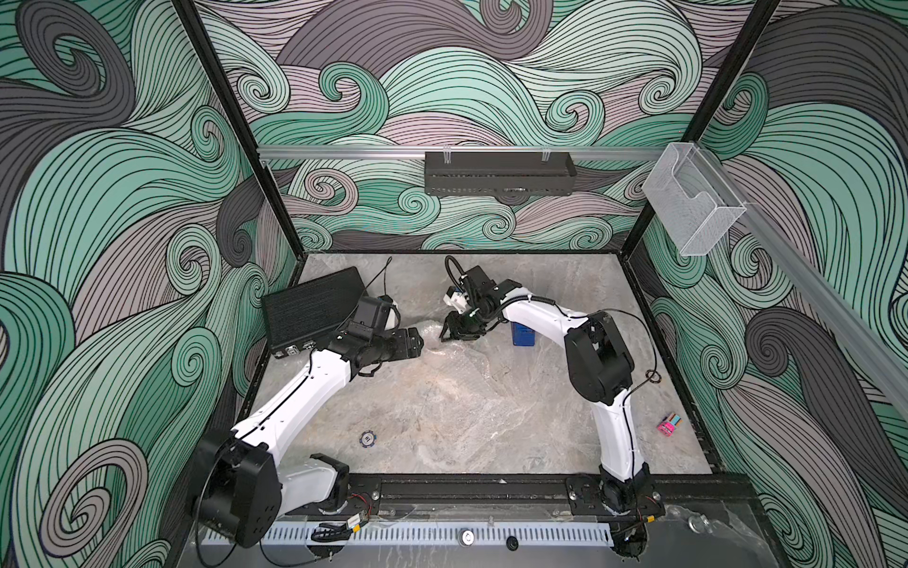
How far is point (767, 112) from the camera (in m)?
0.731
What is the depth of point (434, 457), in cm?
80.6
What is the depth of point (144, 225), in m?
0.641
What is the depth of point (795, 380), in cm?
67.4
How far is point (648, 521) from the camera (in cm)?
70.9
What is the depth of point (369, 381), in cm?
92.9
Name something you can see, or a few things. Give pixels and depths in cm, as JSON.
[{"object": "black ribbed case", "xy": [299, 318], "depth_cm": 98.4}, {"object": "pink small box", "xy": [666, 427], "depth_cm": 82.3}]
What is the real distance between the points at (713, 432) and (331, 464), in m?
0.925
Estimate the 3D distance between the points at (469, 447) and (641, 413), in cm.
44.4
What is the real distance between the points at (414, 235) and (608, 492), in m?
0.914
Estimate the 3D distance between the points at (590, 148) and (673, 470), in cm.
83.9
